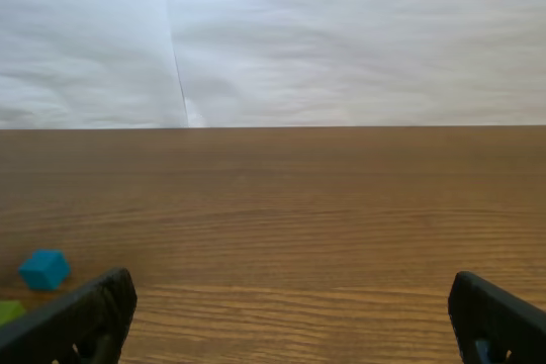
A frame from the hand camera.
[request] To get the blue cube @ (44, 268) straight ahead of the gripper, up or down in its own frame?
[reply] down
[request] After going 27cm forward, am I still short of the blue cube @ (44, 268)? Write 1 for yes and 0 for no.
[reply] 0
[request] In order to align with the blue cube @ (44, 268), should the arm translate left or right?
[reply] left
